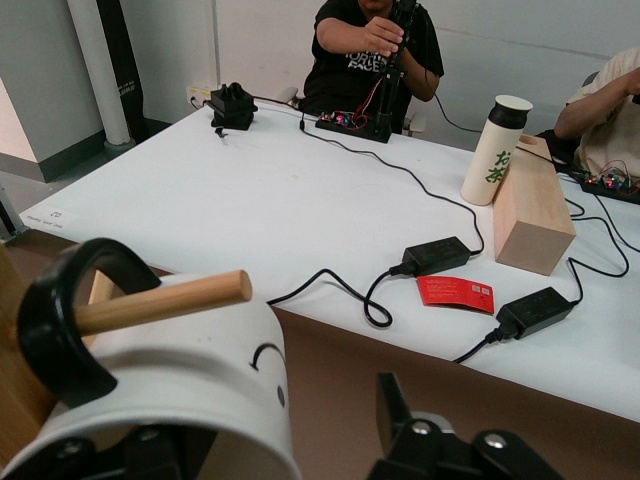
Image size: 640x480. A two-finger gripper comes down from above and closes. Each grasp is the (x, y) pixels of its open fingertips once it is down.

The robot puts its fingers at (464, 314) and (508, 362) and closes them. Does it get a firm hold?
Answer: No

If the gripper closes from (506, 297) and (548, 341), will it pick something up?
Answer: Yes

